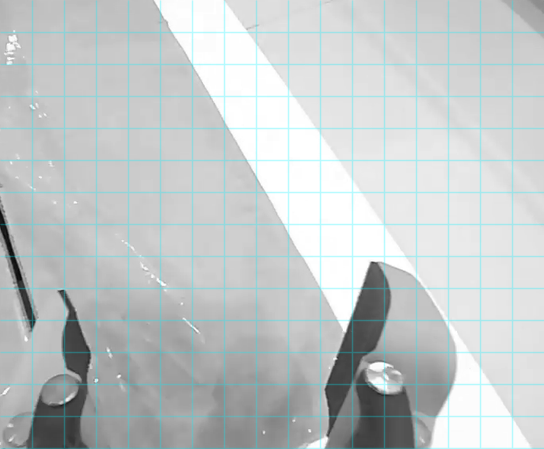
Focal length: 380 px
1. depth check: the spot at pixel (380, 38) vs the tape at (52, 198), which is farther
spot at pixel (380, 38)
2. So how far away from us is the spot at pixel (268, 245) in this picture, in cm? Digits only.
18.8
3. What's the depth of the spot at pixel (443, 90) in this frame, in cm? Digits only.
139.1
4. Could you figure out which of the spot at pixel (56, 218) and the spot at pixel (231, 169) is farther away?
spot at pixel (231, 169)
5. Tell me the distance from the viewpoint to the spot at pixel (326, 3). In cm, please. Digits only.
146.6
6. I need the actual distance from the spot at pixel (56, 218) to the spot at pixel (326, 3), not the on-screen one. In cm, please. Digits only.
154.3
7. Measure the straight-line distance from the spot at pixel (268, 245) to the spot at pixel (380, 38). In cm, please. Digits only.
146.3
